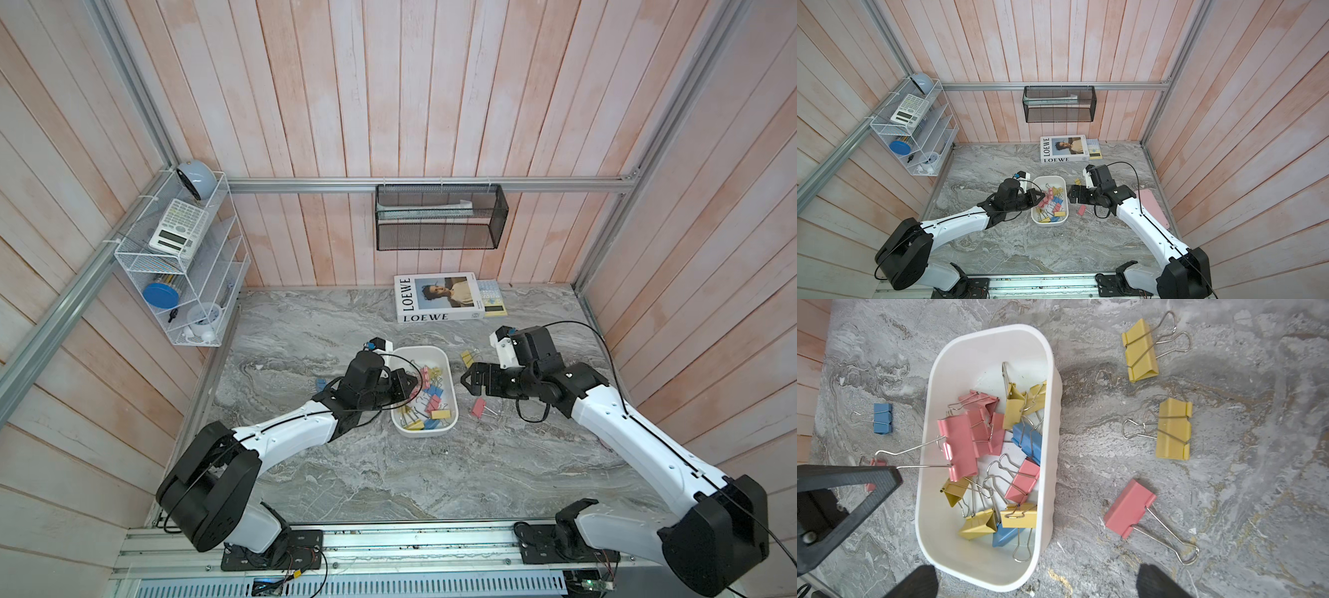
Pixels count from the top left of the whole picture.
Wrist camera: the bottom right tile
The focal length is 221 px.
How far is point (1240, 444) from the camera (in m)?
0.194
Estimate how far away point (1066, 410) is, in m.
0.263
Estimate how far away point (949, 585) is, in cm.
31.5
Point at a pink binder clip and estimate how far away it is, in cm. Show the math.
Pixel: (957, 448)
Endpoints: (943, 450), (974, 445)
Size in pixels = sqrt((974 - 943)^2 + (450 - 445)^2) = 31 px
Real size ≈ 2.5 cm
Depth = focal length * real size / size in pixels = 221 * 2.5 / 31 = 17.8 cm
